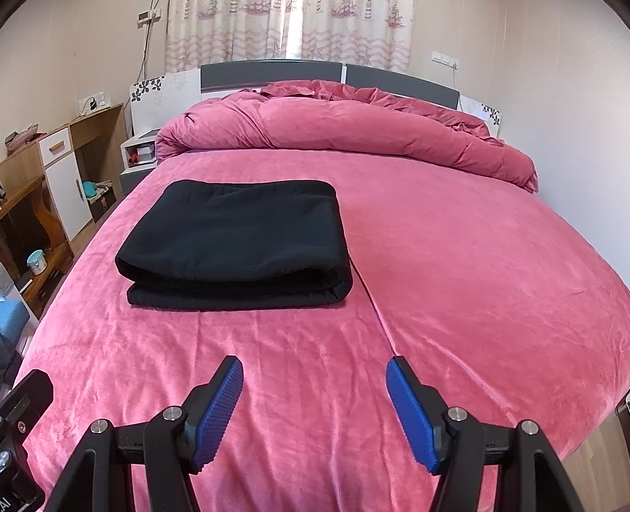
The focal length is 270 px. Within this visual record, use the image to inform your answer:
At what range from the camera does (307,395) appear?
0.244 meters

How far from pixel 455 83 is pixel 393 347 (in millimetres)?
2219

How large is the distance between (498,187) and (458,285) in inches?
30.30

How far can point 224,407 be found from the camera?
82 mm

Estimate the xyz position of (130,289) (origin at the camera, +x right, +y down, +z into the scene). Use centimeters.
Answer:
(-24.6, 3.7, 29.7)

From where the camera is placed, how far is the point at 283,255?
0.302 m

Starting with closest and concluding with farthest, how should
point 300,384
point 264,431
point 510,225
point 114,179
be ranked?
point 264,431 < point 300,384 < point 510,225 < point 114,179

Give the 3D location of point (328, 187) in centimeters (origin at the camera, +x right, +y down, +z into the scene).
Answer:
(2.2, -11.7, 44.9)

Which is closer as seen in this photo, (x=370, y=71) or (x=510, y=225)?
(x=510, y=225)

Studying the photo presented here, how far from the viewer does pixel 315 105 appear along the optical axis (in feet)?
2.792

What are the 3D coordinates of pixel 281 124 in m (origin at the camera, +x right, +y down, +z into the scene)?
(-0.107, -0.438, 0.817)

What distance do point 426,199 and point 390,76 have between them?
1433 millimetres

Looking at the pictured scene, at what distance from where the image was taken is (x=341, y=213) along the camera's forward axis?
1.723 ft

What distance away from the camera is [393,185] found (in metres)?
0.680

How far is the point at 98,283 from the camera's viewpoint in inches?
13.32

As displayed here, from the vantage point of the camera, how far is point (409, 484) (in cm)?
16.9

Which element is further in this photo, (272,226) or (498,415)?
(272,226)

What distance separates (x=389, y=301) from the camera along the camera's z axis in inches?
13.73

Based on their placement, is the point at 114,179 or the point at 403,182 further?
the point at 114,179

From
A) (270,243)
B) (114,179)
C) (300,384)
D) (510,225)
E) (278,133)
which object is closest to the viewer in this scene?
(300,384)

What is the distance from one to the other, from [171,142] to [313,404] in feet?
3.272

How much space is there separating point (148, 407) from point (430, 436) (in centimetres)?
27.6

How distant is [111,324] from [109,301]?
0.048 metres
